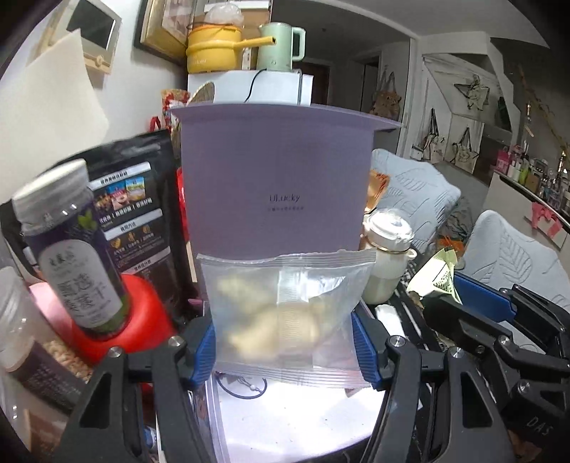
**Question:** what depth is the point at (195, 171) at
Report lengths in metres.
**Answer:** Looks like 0.203 metres.

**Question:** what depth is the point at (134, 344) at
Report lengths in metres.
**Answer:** Looks like 0.123 metres.

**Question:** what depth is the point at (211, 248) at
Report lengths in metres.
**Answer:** Looks like 0.244 metres.

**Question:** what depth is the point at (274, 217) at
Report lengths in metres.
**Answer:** Looks like 0.247 metres.

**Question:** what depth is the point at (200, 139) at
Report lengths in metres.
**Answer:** Looks like 0.190 metres.

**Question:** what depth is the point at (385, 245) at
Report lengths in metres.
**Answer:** Looks like 0.290 metres.

